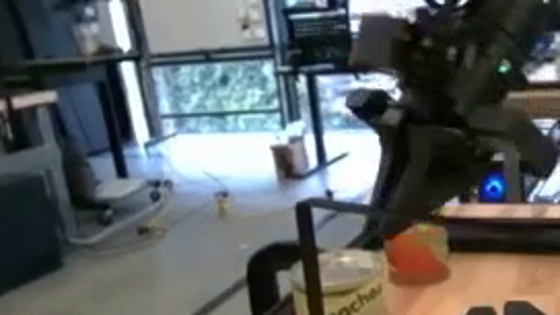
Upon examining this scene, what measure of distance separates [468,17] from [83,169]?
3.949 metres

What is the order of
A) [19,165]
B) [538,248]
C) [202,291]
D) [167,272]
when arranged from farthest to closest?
[19,165] → [167,272] → [202,291] → [538,248]

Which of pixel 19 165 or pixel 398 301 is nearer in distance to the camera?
pixel 398 301

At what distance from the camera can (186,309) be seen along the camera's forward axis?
2.786 m

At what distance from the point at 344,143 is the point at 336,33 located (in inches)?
31.80

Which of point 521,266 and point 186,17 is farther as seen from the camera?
point 186,17

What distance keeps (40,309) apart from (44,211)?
59.0 centimetres

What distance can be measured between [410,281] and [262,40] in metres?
3.950

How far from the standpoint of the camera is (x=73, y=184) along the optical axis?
414.4 centimetres

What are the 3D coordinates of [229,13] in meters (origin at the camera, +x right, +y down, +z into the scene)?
(-0.292, -0.927, 4.612)

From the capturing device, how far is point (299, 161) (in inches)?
173.80

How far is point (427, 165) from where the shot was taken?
0.420 meters

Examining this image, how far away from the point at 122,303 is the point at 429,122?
2746mm

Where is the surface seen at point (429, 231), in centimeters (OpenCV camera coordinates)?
(14.8, 7.3, 64.7)

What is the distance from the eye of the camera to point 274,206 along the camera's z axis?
4.074 metres

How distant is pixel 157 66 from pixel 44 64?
100.5 cm

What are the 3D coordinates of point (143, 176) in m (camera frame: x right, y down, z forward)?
(-0.857, 0.134, 4.687)

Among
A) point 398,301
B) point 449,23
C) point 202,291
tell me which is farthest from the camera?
point 202,291

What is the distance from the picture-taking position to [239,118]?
194.02 inches

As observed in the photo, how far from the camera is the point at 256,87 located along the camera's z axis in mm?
4822

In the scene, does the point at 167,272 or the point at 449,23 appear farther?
the point at 167,272

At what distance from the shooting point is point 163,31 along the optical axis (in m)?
4.874

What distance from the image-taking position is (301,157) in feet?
14.541
